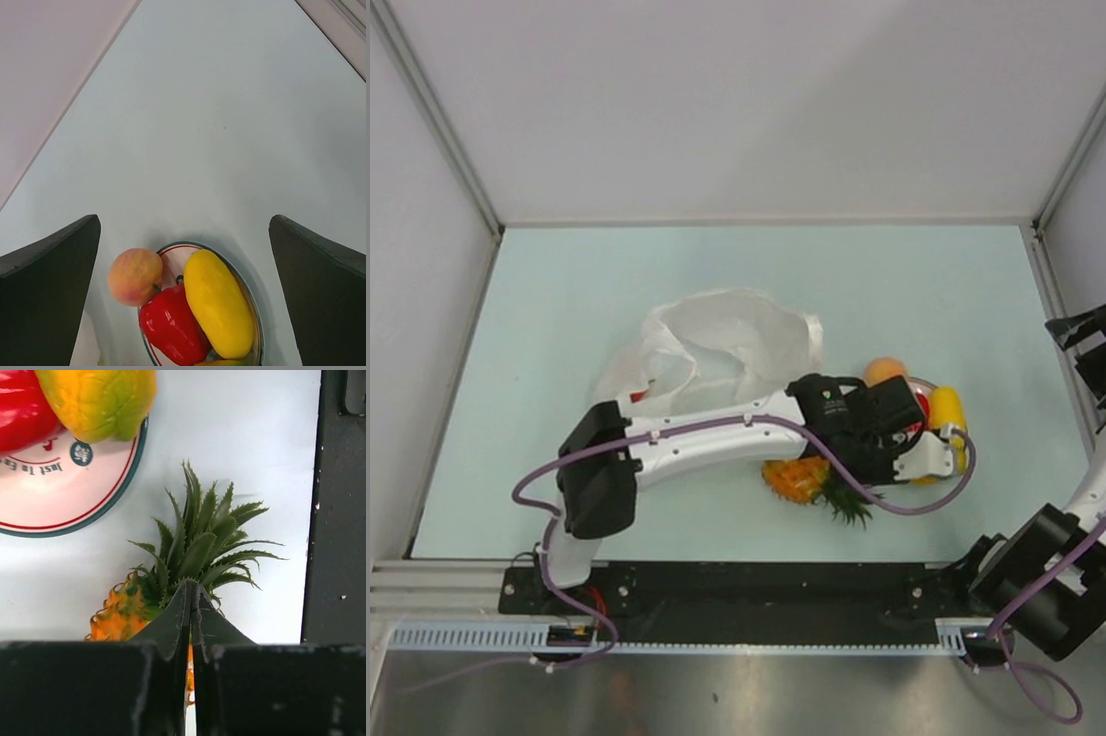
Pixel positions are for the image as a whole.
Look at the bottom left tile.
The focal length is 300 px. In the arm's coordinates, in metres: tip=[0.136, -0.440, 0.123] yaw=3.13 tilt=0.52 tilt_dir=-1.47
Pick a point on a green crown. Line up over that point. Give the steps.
Green crown: at (203, 541)
Where the gripper would land: (197, 548)
Gap right in the image ≈ 0.004 m
Gap up in the image ≈ 0.005 m
Image right, in the arm's axes = (cos(yaw), sin(yaw)) = (cos(3.13), sin(3.13)) = (-1.000, 0.012)
Image up, in the arm's axes = (-sin(yaw), cos(yaw)) = (-0.012, -1.000)
Move = gap right × image right + gap up × image up = 0.004 × (-1.000, 0.012) + 0.005 × (-0.012, -1.000) = (-0.004, -0.005) m
Target = tip + move = (0.136, -0.440) + (-0.004, -0.005) = (0.132, -0.445) m
Length of the move = √((-0.004)² + (-0.005)²) = 0.006 m
Lined up before moving (within 0.02 m)? 0.006 < 0.02, so yes
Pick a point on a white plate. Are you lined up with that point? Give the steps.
White plate: at (63, 526)
Where the gripper would land: (197, 548)
Gap right in the image ≈ -0.110 m
Gap up in the image ≈ 0.007 m
Image right, in the arm's axes = (cos(yaw), sin(yaw)) = (cos(3.13), sin(3.13)) = (-1.000, 0.012)
Image up, in the arm's axes = (-sin(yaw), cos(yaw)) = (-0.012, -1.000)
Move = gap right × image right + gap up × image up = -0.110 × (-1.000, 0.012) + 0.007 × (-0.012, -1.000) = (0.110, -0.008) m
Target = tip + move = (0.136, -0.440) + (0.110, -0.008) = (0.246, -0.448) m
Length of the move = √(0.110² + (-0.008)²) = 0.110 m
Lined up (within 0.02 m)? 0.110 ≥ 0.02, so no
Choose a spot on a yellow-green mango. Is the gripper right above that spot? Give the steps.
Yellow-green mango: at (100, 401)
Where the gripper would land: (197, 548)
Gap right in the image ≈ -0.047 m
Gap up in the image ≈ 0.089 m
Image right, in the arm's axes = (cos(yaw), sin(yaw)) = (cos(3.13), sin(3.13)) = (-1.000, 0.012)
Image up, in the arm's axes = (-sin(yaw), cos(yaw)) = (-0.012, -1.000)
Move = gap right × image right + gap up × image up = -0.047 × (-1.000, 0.012) + 0.089 × (-0.012, -1.000) = (0.046, -0.090) m
Target = tip + move = (0.136, -0.440) + (0.046, -0.090) = (0.182, -0.530) m
Length of the move = √(0.046² + (-0.090)²) = 0.101 m
Lined up (within 0.02 m)? 0.101 ≥ 0.02, so no
